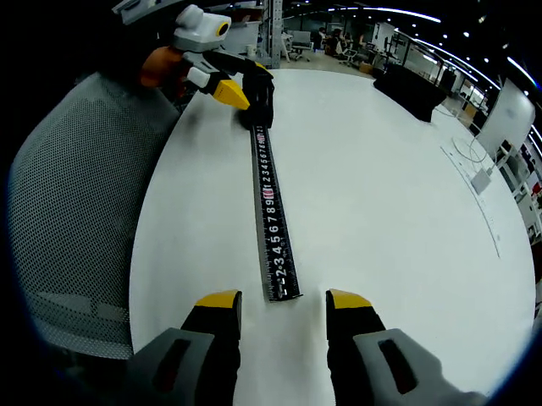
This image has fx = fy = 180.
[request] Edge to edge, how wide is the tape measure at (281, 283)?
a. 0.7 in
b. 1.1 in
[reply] b
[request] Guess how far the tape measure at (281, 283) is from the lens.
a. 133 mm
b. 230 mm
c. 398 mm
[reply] a
